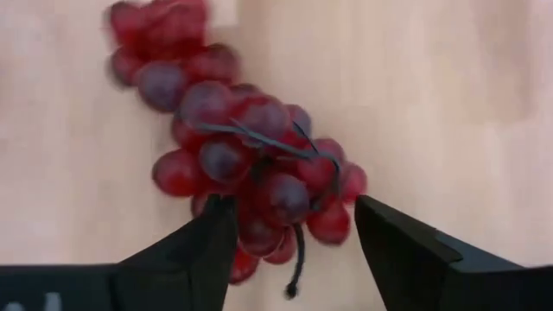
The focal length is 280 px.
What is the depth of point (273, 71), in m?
0.14
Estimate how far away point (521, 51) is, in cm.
13.0
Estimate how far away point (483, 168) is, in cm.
12.8
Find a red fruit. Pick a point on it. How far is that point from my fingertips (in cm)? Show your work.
Where the fingertips would meet: at (301, 205), depth: about 10.9 cm
Red fruit: at (175, 172), depth: about 10.6 cm
Ahead = object depth - fingertip depth = 10.6 - 10.9 = -0.3 cm
Right of the fingertips: about -4.8 cm
Down from the fingertips: about -1.3 cm
Total distance = sqrt(ahead^2 + right^2 + down^2) = sqrt((-0.3)^2 + (-4.8)^2 + (-1.3)^2) = 5.0 cm
